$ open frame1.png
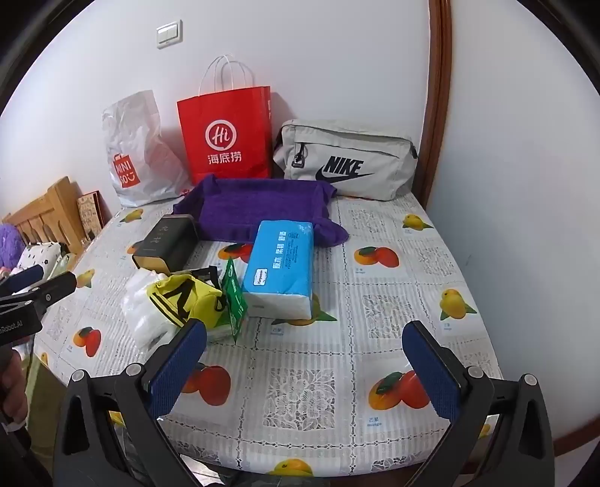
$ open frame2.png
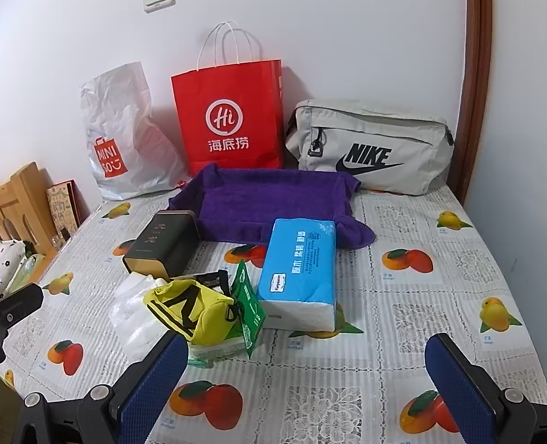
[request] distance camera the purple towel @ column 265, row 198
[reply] About 576 millimetres from the camera.
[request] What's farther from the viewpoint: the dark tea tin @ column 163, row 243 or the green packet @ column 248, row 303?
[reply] The dark tea tin.
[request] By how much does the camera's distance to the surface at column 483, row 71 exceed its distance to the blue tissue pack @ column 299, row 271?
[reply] 167 millimetres, approximately.
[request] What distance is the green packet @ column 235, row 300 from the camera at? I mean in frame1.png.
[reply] I'd say 273 millimetres.
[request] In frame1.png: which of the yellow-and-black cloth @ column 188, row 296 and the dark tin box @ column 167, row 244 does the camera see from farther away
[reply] The more distant is the dark tin box.
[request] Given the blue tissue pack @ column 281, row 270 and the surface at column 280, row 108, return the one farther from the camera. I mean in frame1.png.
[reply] The surface at column 280, row 108 lies farther out.
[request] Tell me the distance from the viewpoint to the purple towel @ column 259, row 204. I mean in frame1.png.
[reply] Somewhere near 528 millimetres.
